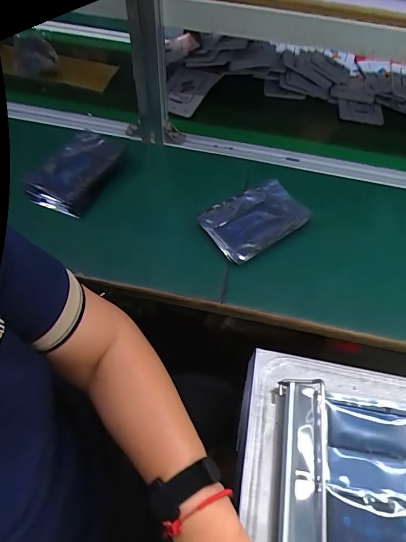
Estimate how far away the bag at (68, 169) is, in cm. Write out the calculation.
Opposite edges: (98, 133), (46, 208)
True span ≈ 14.6 cm
Span in the image = sqrt((98 - 46)^2 + (208 - 133)^2) = 91 px
Focal length ≈ 360 px
Distance = focal length * true span / span in the image = 360 * 14.6 / 91 = 57.8 cm
